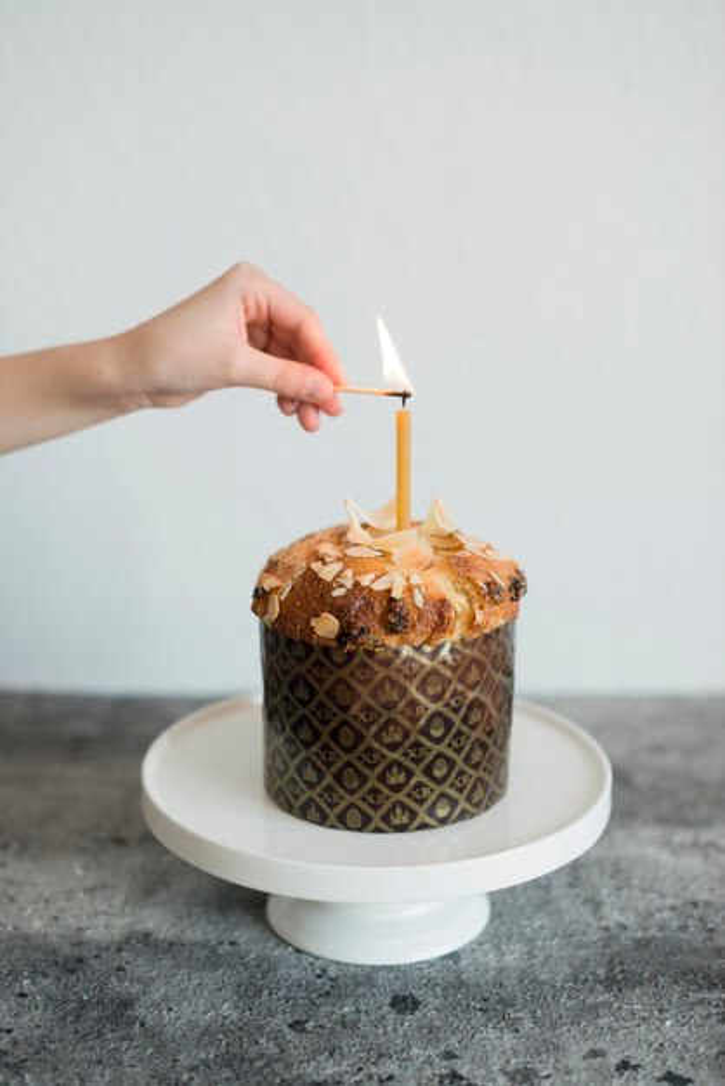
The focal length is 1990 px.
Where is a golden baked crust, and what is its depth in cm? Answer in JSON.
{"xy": [387, 587], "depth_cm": 103.2}
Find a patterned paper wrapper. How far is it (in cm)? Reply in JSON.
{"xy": [387, 731], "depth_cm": 104.5}
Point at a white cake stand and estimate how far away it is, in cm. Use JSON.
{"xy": [372, 866], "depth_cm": 101.1}
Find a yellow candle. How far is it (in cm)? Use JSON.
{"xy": [403, 469], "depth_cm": 107.3}
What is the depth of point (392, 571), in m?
1.043
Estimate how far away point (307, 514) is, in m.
1.466
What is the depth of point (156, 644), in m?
1.510
